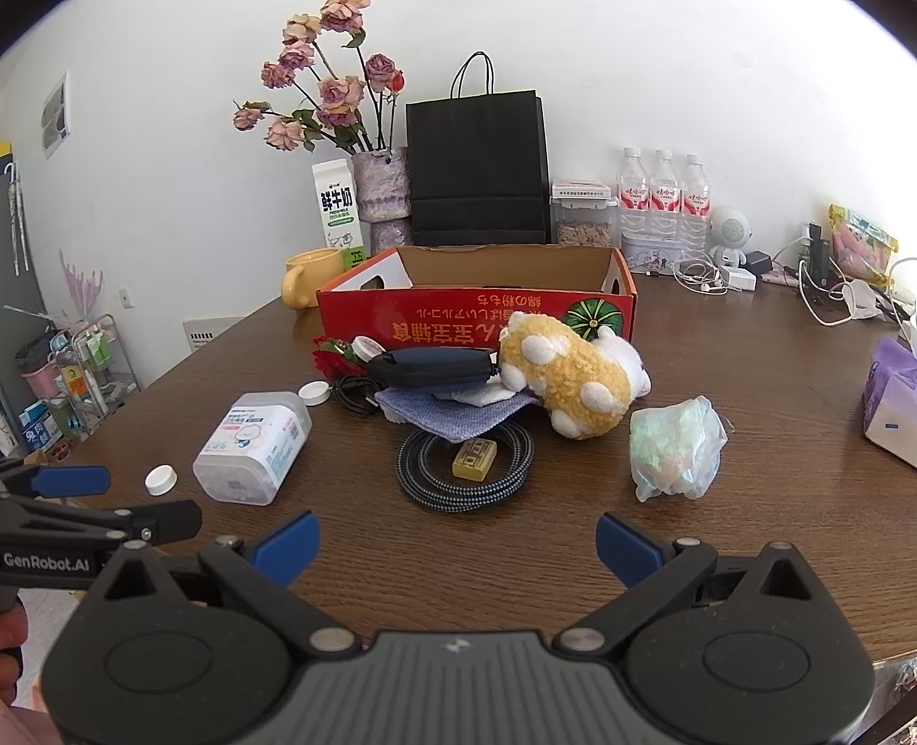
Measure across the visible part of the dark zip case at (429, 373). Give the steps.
Actual span ≈ 3.2 cm
Opposite edges: (429, 346), (429, 392)
Apparent span = 392 − 346 = 46 px
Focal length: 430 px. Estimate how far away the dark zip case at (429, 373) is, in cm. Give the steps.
Depth = focal length × actual span / apparent span = 430 × 3.2 / 46 = 29.9 cm
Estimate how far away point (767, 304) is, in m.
0.536
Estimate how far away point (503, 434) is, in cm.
29.6
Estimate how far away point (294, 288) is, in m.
0.582
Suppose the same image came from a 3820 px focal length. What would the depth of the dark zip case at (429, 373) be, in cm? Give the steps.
Depth = focal length × actual span / apparent span = 3820 × 3.2 / 46 = 265.7 cm
